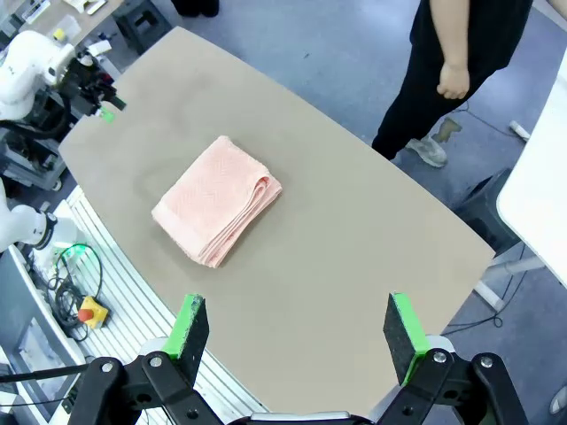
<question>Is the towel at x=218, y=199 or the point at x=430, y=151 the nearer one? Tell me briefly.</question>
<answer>The closer one is the towel at x=218, y=199.</answer>
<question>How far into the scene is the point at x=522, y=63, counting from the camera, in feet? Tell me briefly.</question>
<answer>Around 6 feet.</answer>
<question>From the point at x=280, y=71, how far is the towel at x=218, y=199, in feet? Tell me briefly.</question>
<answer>Roughly 5 feet in a straight line.</answer>
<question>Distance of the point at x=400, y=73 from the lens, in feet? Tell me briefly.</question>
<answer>6 feet, roughly.</answer>
